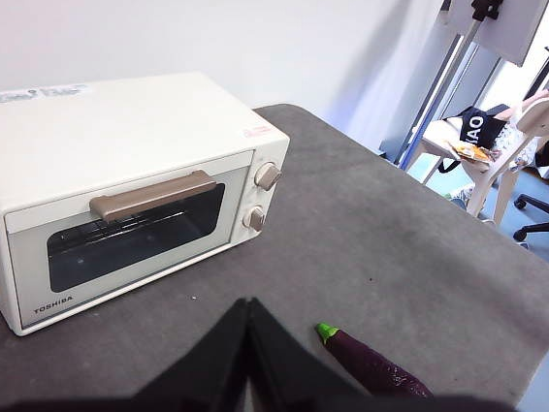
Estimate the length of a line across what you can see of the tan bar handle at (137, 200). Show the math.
Actual span ≈ 13.3 cm
Opposite edges: (93, 212), (214, 180)
Span in the image = √((214 - 93)² + (212 - 180)²) = 125 px
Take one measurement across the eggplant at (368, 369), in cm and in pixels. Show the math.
Actual span ≈ 4.2 cm
Opposite edges: (360, 382), (378, 354)
Span in the image = √((378 - 360)² + (382 - 354)²) = 33 px
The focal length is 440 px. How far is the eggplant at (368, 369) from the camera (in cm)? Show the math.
Depth = focal length × actual span / span in the image = 440 × 4.2 / 33 = 56.0 cm
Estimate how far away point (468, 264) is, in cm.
79.2
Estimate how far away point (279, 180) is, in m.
0.880
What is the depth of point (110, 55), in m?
0.784
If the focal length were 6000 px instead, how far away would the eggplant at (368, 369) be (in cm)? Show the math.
Depth = focal length × actual span / span in the image = 6000 × 4.2 / 33 = 763.6 cm
